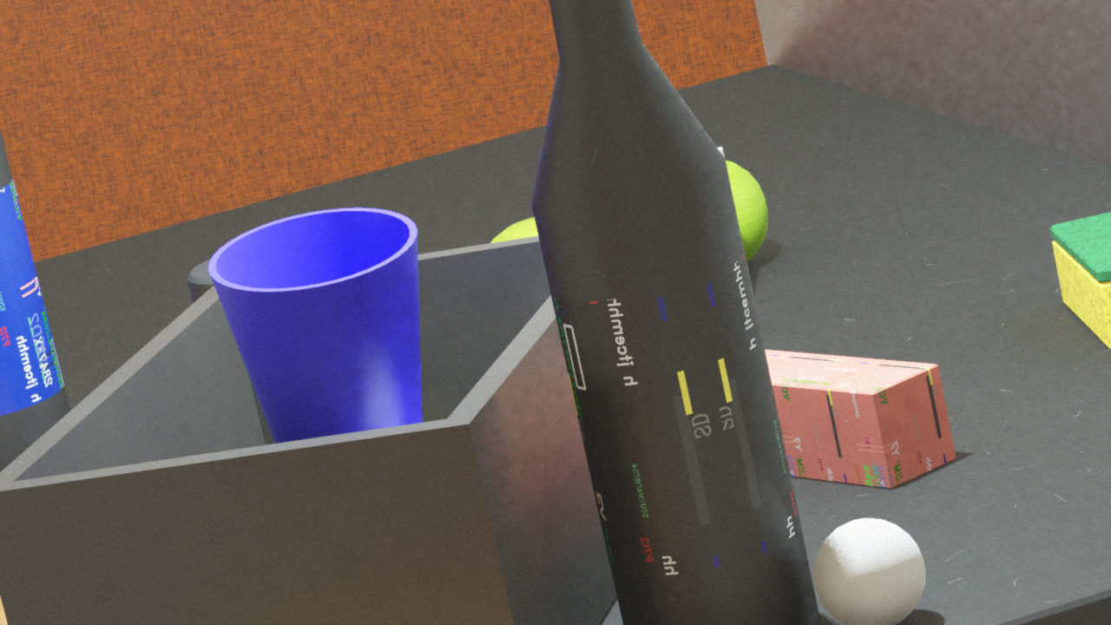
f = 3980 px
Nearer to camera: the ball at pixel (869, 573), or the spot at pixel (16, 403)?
The ball at pixel (869, 573)
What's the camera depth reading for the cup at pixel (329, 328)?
About 1.60 m
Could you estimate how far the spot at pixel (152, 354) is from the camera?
About 1.70 m
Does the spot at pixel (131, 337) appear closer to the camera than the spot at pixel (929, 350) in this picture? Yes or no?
No
